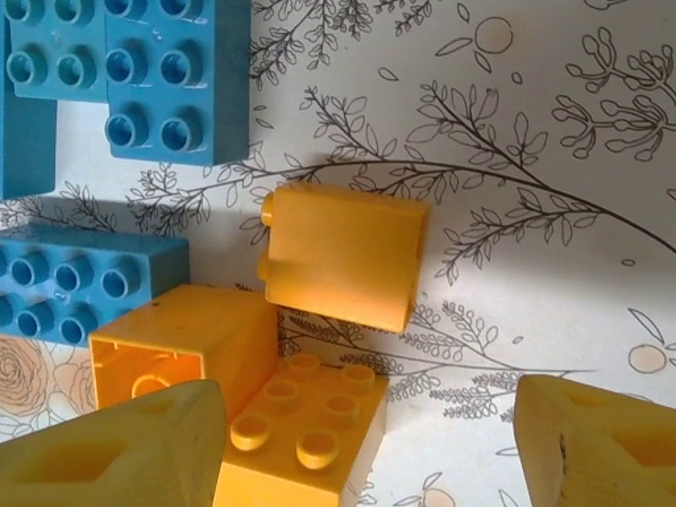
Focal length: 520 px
**Question:** If someone pokes the right side of the orange-yellow brick near <340, 258> from the camera's perspective, does it slide farther or closer with respect to the yellow brick near <194, 331>?
**Answer:** closer

**Question:** Would pushing the yellow brick near <194, 331> away from the orange-yellow brick near <340, 258> send it rightward in this image?
**Answer:** no

